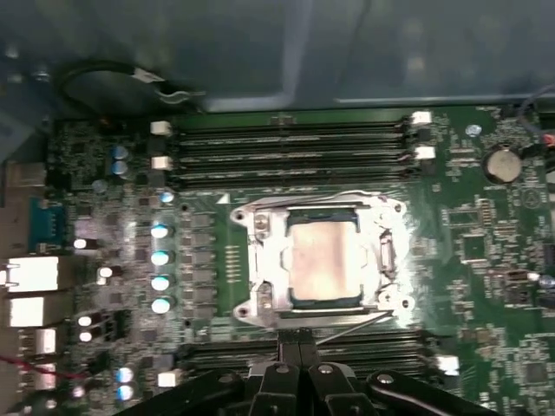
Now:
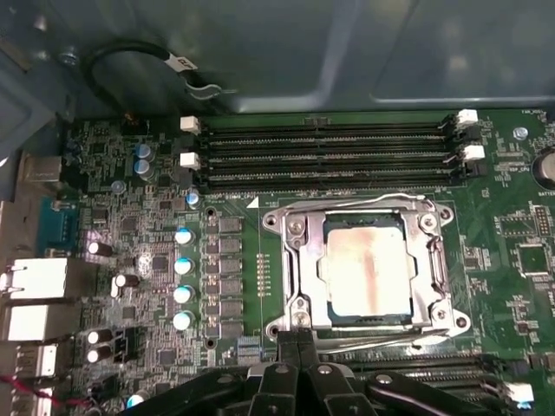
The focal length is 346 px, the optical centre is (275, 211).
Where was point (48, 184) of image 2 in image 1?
[34, 187]
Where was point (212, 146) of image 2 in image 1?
[184, 146]
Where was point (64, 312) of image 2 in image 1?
[59, 300]
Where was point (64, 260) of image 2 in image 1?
[56, 258]
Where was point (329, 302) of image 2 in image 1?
[290, 288]
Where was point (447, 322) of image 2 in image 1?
[392, 304]
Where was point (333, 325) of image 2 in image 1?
[293, 307]
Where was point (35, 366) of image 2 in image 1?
[36, 345]
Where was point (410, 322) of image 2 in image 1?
[360, 305]
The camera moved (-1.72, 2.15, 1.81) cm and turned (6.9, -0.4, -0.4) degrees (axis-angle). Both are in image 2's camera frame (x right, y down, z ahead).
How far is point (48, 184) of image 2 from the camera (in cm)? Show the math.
In image 1: (34, 187)
Lens distortion: small
With the camera's turn undone = (34, 187) rotated by (-6.9, 0.4, 0.4) degrees = (38, 227)
Disparity in y = 227 − 184 = 43 px
Pixels from centre = 227 − 211 = 16 px
Depth = (focal length × move down − pixels from centre × move ahead) / disparity = (346 × 2.15 − 16 × 1.81) / 43 = (743.9 − 28.96) / 43 = 714.94 / 43 = 16.6 cm
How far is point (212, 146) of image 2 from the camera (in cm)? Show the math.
In image 1: (184, 146)
Lens distortion: small
With the camera's turn undone = (184, 146) rotated by (-6.9, 0.4, 0.4) degrees = (188, 188)
Disparity in y = 188 − 146 = 42 px
Pixels from centre = 188 − 211 = -23 px
Depth = (focal length × move down − pixels from centre × move ahead) / disparity = (346 × 2.15 − (-23) × 1.81) / 42 = (743.9 − (-41.63)) / 42 = 785.53 / 42 = 18.7 cm
